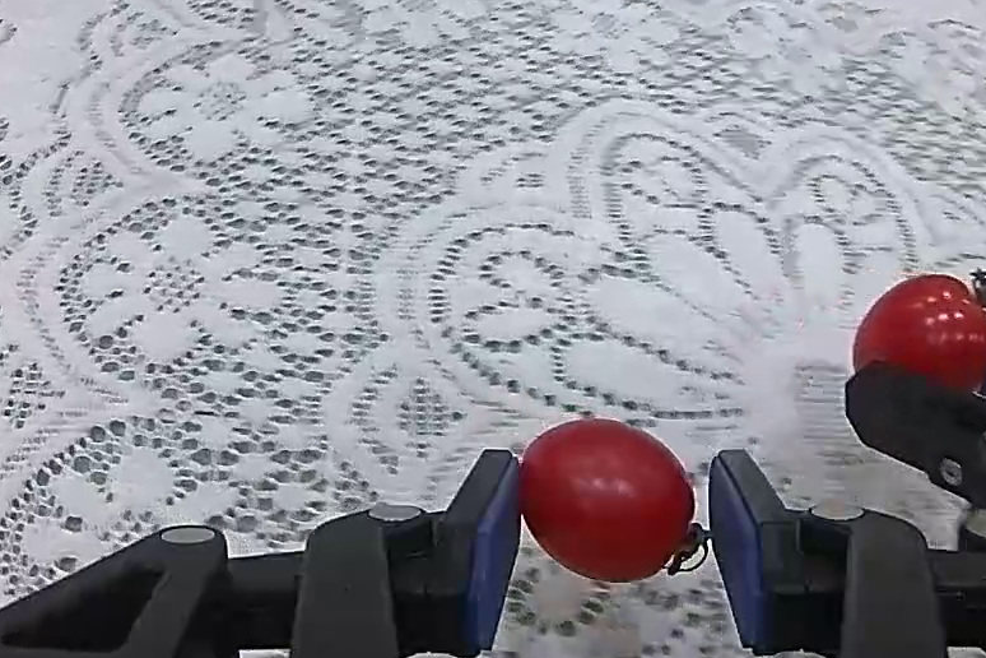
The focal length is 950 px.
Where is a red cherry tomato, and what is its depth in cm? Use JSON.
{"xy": [603, 492], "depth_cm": 14.6}
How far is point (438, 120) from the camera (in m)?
0.292
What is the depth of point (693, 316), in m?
0.262
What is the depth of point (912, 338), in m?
0.192
